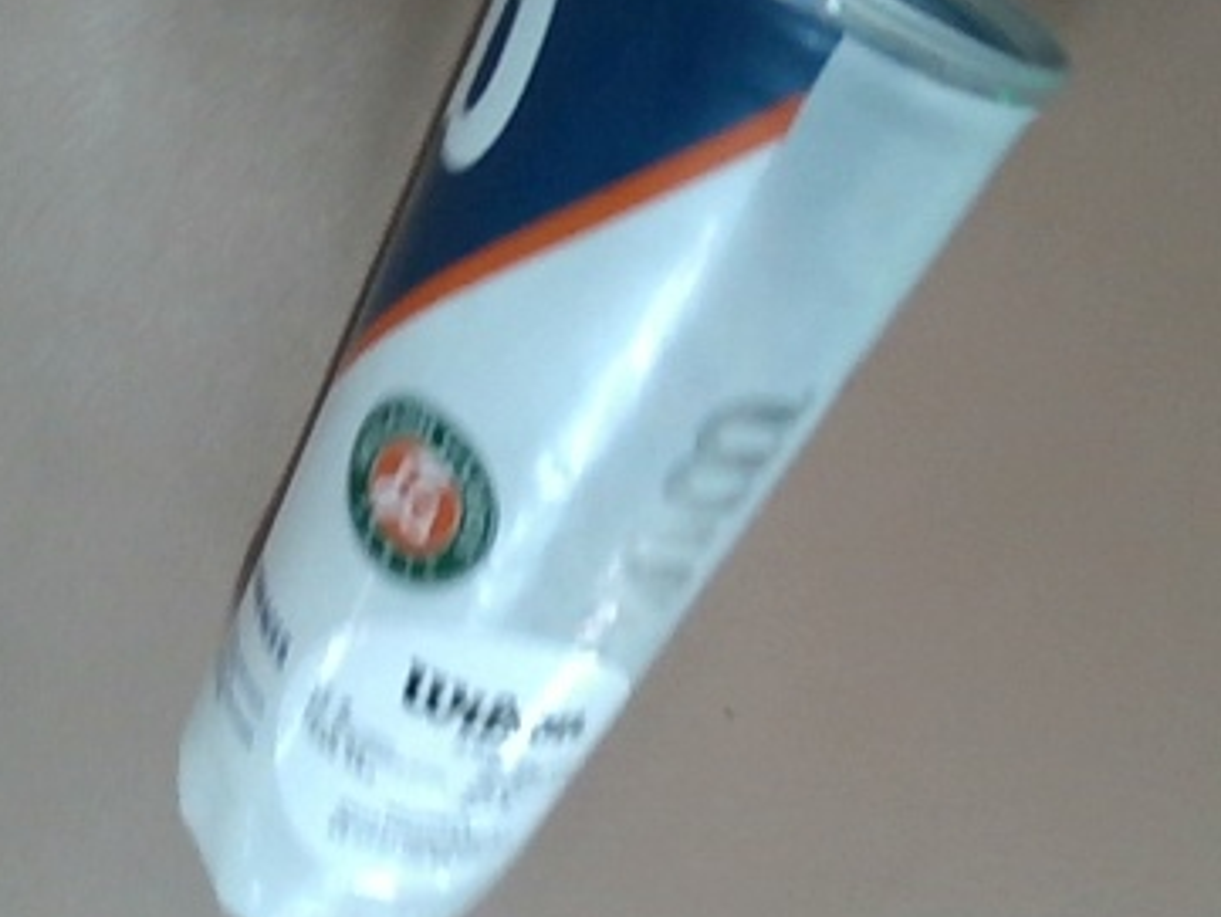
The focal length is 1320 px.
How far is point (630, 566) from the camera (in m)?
0.203
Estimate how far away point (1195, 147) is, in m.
0.241
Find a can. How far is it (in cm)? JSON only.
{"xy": [732, 99], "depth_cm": 15.7}
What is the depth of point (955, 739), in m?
0.344
